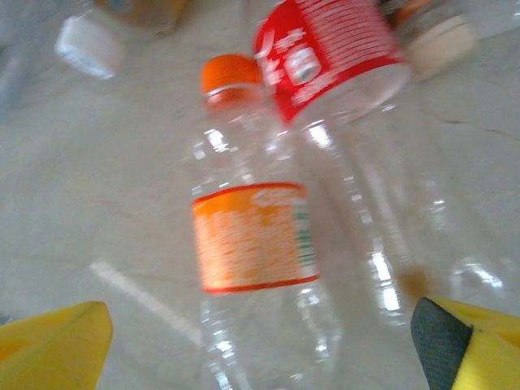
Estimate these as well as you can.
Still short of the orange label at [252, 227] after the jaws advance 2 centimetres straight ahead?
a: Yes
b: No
a
